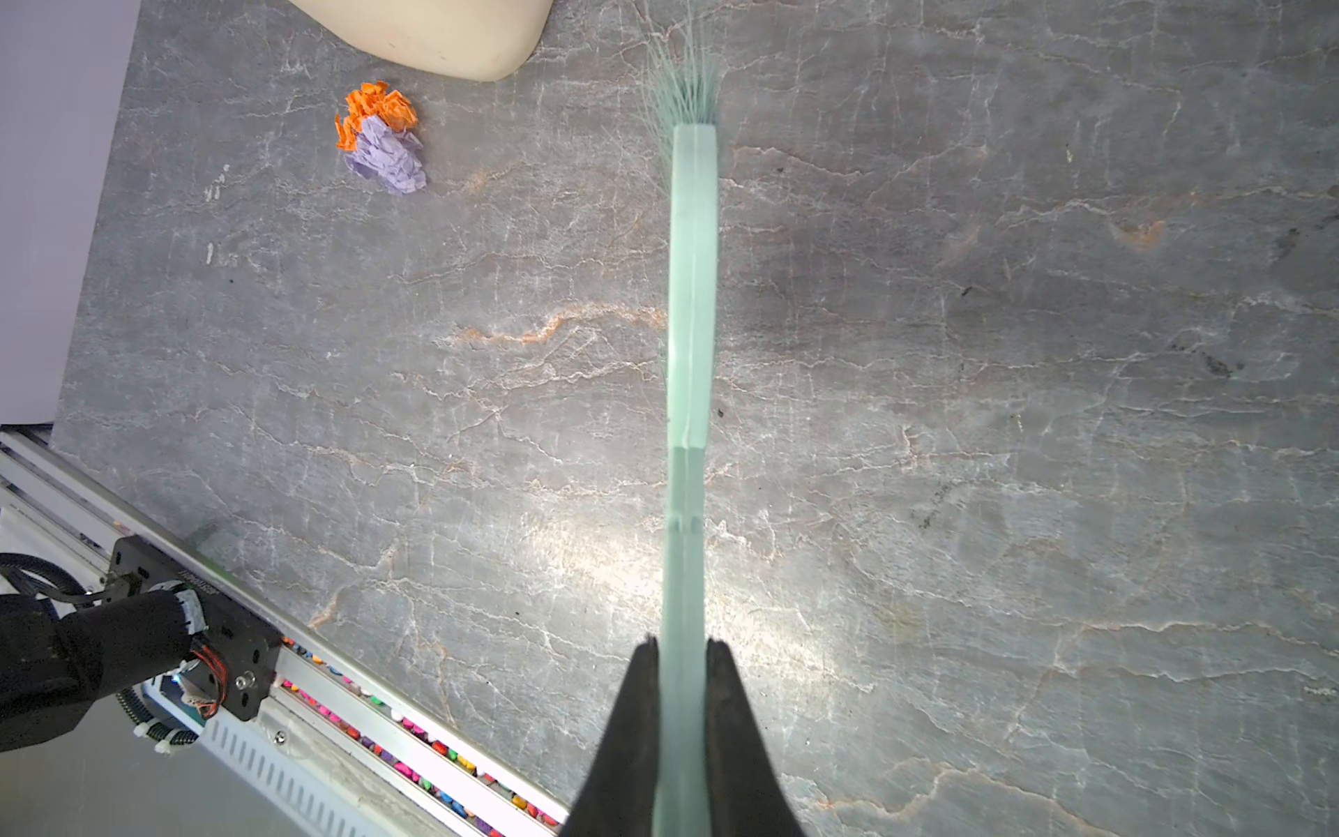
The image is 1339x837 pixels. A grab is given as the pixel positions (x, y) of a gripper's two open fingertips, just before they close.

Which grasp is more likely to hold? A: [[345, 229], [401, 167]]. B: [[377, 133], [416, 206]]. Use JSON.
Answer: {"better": "B", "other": "finger_hits_object"}

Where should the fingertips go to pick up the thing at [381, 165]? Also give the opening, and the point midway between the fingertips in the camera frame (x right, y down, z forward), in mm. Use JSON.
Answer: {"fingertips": [[364, 197], [423, 137]], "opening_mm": 63, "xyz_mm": [-205, -159, 338]}

